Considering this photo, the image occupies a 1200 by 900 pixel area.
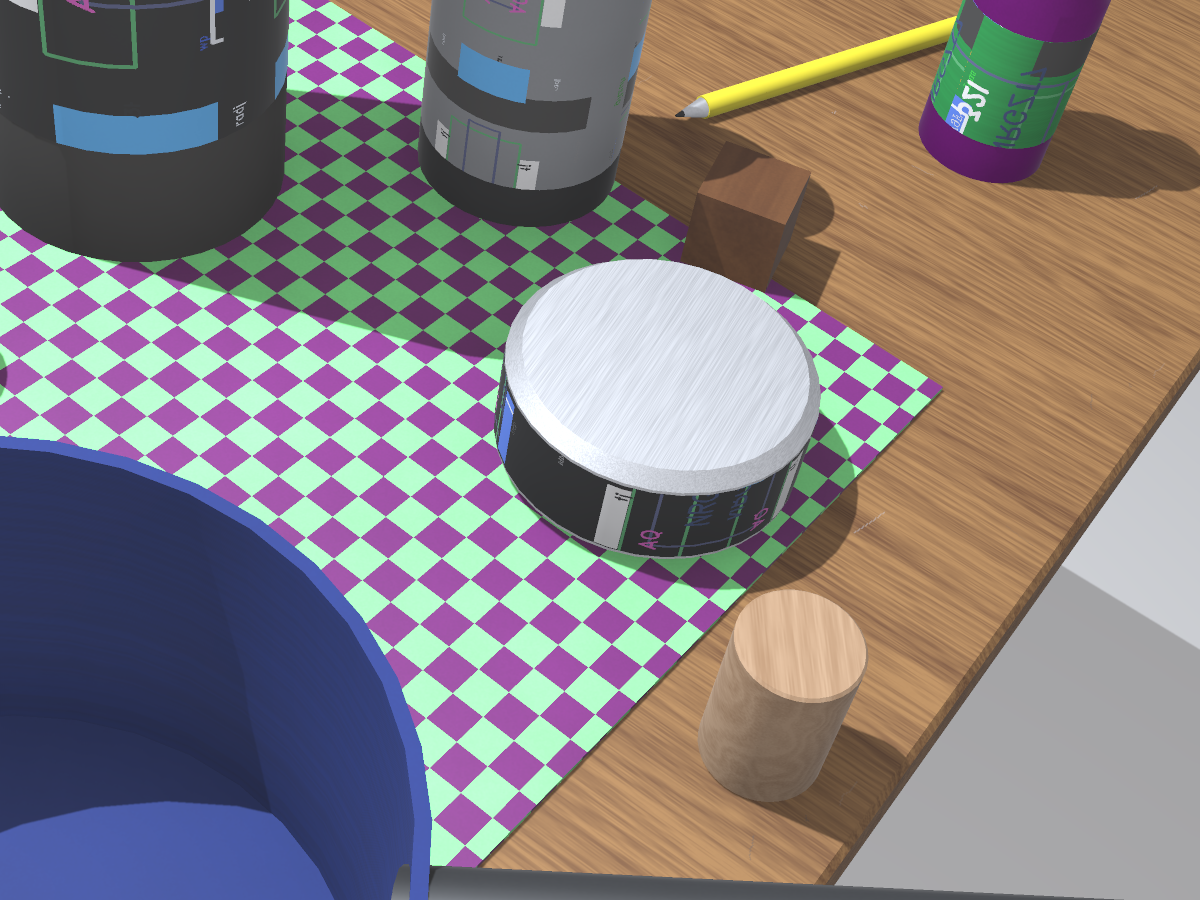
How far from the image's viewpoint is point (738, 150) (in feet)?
1.800

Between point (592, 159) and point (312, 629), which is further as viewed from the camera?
point (592, 159)

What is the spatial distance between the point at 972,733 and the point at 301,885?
116.1 centimetres

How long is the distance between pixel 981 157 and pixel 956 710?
0.204 meters

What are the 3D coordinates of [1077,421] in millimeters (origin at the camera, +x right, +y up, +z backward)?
(142, 8, -536)

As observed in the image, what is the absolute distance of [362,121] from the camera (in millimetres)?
574

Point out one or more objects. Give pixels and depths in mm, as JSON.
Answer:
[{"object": "cylinder", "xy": [781, 694], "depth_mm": 400}, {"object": "can", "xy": [654, 408], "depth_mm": 462}]

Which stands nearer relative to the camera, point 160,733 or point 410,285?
point 160,733

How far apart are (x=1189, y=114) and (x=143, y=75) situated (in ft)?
1.241

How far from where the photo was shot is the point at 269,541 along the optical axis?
341mm

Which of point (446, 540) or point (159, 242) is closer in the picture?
point (446, 540)

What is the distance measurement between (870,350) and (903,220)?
0.066 metres

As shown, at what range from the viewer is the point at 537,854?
1.358 ft

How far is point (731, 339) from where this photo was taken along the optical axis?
0.483m

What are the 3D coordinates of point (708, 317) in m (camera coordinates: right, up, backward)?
(0.029, 0.036, -0.487)

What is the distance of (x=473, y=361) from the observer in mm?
512

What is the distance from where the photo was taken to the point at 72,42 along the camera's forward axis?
46.0 centimetres

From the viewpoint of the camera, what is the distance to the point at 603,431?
0.454 meters
